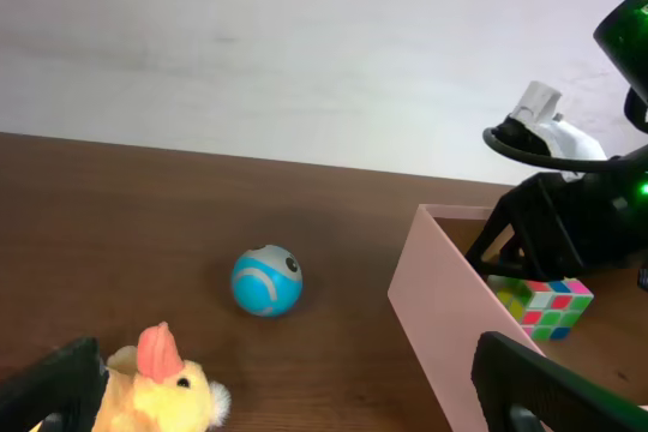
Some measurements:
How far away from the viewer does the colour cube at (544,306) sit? 31.9 centimeters
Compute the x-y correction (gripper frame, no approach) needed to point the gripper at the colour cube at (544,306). 20.7 centimeters to the right and 13.4 centimeters down
